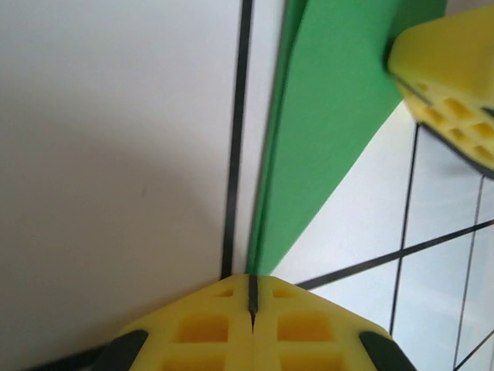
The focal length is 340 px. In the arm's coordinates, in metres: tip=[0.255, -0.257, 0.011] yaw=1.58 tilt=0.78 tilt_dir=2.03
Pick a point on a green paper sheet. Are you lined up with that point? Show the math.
Green paper sheet: pixel (348, 6)
Going straight down, the gripper lands at: (246, 288)
Error right in the image ≈ 0.040 m
Error up in the image ≈ 0.083 m
Image right, in the arm's axes = (cos(yaw), sin(yaw)) = (cos(1.58), sin(1.58)) = (-0.009, 1.000)
Image up, in the arm's axes = (-sin(yaw), cos(yaw)) = (-1.000, -0.009)
Move = error right * image right + error up * image up = 0.040 * (-0.009, 1.000) + 0.083 * (-1.000, -0.009) = (-0.083, 0.039) m
Target = tip + move = (0.255, -0.257) + (-0.083, 0.039) = (0.172, -0.218) m
Length of the move = sqrt((-0.083)^2 + 0.039^2) = 0.092 m
Lined up (within 0.02 m)? 0.092 >= 0.02, so no
